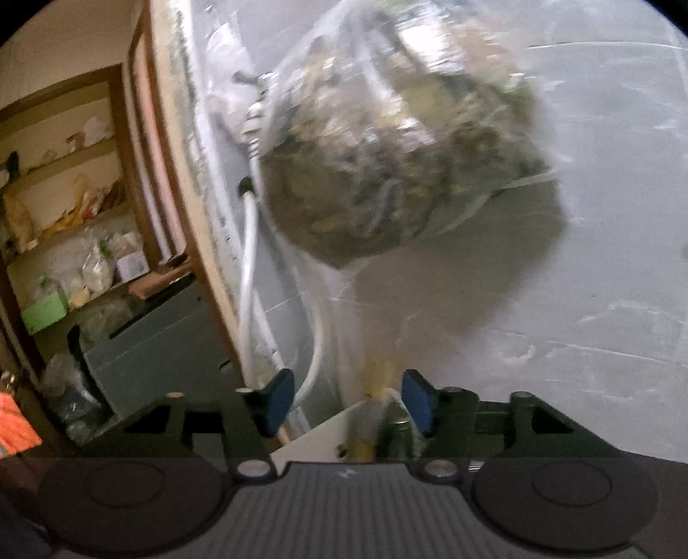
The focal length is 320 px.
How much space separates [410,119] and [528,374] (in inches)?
12.46

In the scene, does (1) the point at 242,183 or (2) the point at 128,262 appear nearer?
(1) the point at 242,183

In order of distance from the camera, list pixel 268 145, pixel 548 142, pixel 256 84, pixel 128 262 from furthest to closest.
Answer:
pixel 128 262 → pixel 256 84 → pixel 268 145 → pixel 548 142

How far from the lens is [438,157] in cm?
18.2

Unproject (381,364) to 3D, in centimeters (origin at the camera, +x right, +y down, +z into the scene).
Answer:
(5.9, 11.6, 53.7)

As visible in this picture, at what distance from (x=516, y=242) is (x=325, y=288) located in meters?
0.343

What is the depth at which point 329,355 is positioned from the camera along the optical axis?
65.5cm

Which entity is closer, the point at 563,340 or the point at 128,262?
the point at 563,340

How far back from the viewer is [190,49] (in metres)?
0.389

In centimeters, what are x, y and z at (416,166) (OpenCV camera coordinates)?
(4.4, -8.4, 19.1)

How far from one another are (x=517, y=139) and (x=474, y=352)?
0.283 meters

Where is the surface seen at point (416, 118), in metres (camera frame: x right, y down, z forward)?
(0.044, -0.113, 0.176)

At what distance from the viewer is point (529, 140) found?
6.74 inches

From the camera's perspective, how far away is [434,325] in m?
0.417

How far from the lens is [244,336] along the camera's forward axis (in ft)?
1.379

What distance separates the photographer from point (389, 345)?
0.503 meters

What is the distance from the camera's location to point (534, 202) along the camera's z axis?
25.7 cm

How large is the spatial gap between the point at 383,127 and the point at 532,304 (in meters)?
0.240

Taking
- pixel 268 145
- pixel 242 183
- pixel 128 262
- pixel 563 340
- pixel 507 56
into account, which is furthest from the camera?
pixel 128 262

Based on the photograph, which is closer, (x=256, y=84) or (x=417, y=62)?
(x=417, y=62)

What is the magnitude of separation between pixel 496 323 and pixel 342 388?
0.414 metres

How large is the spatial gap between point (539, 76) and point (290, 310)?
55.4 cm

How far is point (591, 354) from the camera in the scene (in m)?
0.264
